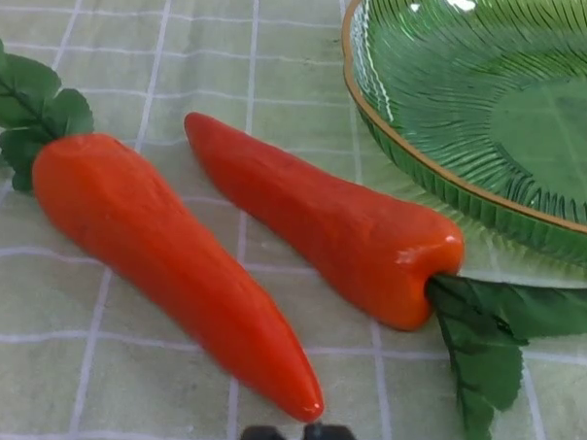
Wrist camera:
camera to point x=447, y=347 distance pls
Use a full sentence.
From the lens, point x=447, y=347 is about 27.4 centimeters away.
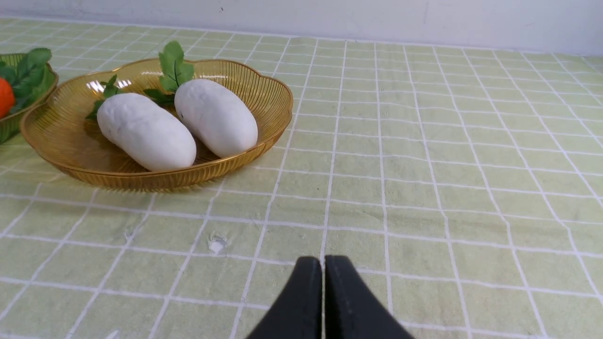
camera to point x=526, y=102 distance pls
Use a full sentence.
From the lens, point x=526, y=102 is about 54.6 centimeters away.
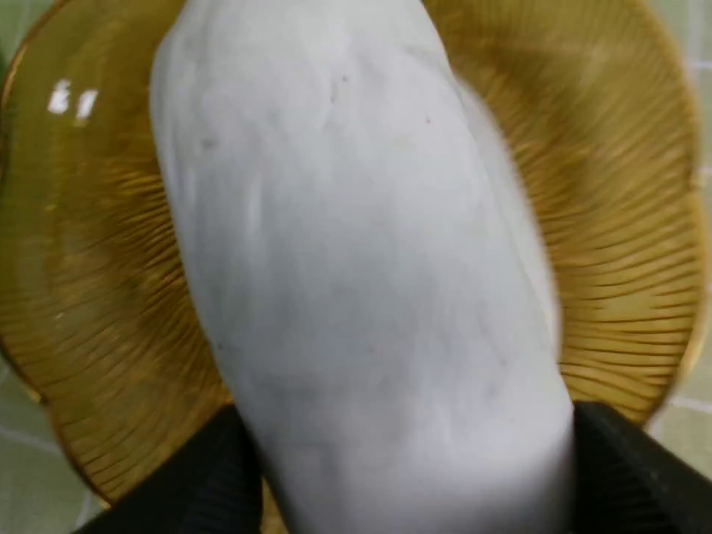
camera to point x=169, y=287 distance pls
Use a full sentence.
From the lens, point x=169, y=287 is about 26.5 centimeters away.
